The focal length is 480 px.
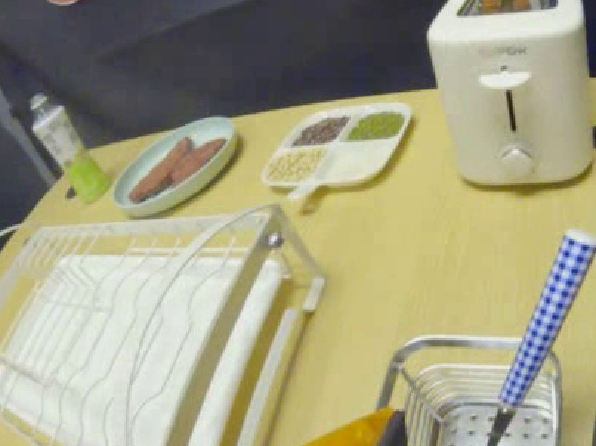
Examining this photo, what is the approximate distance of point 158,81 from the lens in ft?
2.775

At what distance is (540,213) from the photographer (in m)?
0.344

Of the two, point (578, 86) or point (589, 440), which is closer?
point (589, 440)

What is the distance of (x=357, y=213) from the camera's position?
0.442 metres

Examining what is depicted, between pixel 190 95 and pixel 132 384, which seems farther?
pixel 190 95

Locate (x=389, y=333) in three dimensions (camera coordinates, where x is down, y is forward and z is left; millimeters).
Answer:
(88, 324, -61)

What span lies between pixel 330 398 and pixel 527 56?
0.301m

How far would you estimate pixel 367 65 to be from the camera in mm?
671

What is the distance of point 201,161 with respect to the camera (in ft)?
2.086

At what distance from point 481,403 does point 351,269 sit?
0.597 feet

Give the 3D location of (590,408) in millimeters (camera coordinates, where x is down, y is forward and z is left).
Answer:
(123, 211, -153)

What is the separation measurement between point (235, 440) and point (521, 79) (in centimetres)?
35.7

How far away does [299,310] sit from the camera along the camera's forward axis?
378 mm

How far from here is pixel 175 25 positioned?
0.749 m

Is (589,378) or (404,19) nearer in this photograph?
(589,378)

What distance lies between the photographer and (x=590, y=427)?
204mm

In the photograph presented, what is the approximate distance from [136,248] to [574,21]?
0.516 meters
